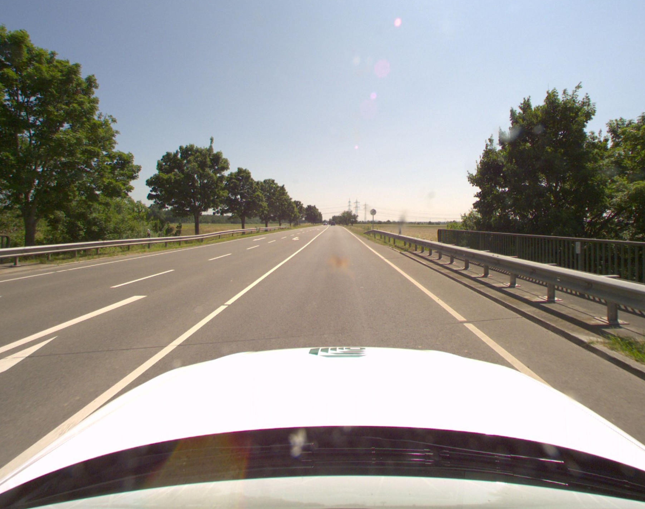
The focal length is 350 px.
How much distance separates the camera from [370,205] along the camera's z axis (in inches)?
1315

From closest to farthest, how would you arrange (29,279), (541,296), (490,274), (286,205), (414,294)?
(541,296), (414,294), (490,274), (29,279), (286,205)

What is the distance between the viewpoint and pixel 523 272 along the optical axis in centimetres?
620

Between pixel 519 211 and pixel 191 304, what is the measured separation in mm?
19112

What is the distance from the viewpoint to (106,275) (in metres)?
10.6

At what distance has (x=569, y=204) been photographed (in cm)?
1794

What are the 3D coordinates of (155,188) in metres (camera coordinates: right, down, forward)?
(-14.38, -5.67, 29.95)

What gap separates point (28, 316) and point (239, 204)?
4156 centimetres

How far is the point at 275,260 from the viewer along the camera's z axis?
1388 cm

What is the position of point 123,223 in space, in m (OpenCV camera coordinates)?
(-13.91, -2.18, 24.58)

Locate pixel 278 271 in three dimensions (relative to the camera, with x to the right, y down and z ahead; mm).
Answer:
(-1286, 483, 10440)

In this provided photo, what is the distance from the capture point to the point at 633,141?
14021 mm

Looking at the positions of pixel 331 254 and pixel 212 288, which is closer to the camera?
pixel 212 288

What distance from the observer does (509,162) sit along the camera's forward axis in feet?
56.7

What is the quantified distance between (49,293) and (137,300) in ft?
8.64

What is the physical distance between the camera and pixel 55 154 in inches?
588

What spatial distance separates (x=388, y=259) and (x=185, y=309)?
873cm

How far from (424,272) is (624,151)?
1443cm

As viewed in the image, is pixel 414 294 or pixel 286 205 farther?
pixel 286 205

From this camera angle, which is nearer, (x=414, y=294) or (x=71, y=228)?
(x=414, y=294)

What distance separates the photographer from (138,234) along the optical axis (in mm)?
24986

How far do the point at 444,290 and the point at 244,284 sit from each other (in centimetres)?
451

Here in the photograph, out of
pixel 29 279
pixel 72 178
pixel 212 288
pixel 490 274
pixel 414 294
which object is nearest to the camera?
pixel 414 294
